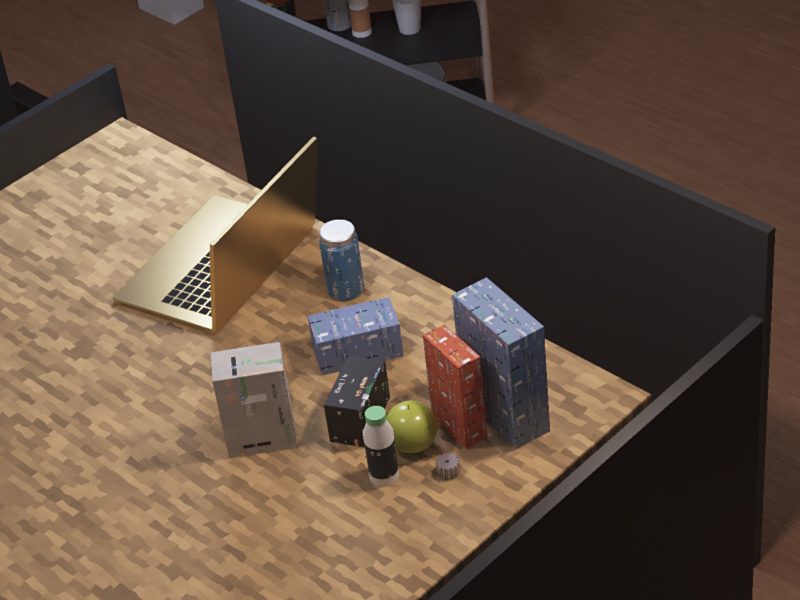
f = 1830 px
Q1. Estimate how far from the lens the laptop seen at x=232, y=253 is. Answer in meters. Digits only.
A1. 2.97

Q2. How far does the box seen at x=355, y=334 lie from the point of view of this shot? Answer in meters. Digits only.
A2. 2.90

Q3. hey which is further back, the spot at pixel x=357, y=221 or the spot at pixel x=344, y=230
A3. spot at pixel x=357, y=221

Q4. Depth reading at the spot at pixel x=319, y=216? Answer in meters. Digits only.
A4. 3.81

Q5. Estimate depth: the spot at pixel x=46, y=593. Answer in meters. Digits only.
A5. 2.63

